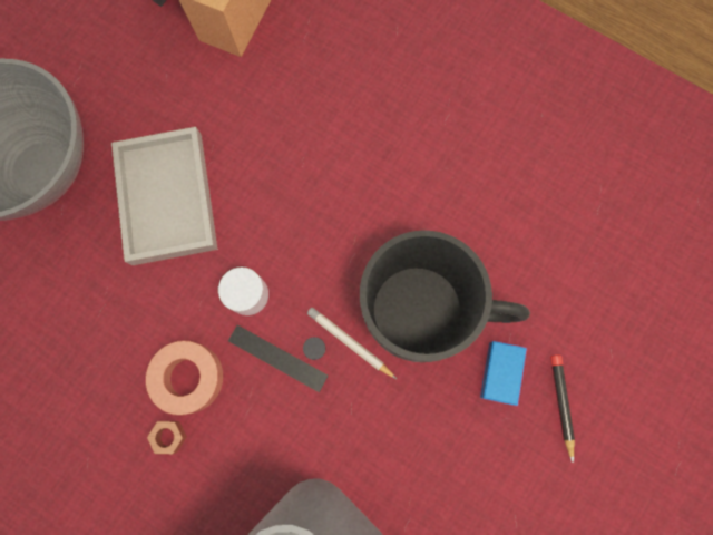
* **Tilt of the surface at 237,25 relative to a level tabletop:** 90°
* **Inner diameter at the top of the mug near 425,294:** 9 centimetres
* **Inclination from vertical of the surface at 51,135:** 41°
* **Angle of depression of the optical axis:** 78°
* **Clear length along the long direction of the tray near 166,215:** 10 centimetres
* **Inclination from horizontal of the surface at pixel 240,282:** 0°
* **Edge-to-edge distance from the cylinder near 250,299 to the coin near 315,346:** 5 centimetres
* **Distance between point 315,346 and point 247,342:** 6 centimetres
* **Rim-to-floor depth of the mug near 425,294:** 9 centimetres
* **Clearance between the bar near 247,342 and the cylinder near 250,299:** 1 centimetre
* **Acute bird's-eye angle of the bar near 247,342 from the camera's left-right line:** 29°
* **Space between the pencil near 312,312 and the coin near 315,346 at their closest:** 1 centimetre
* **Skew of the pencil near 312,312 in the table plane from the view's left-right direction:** 38°
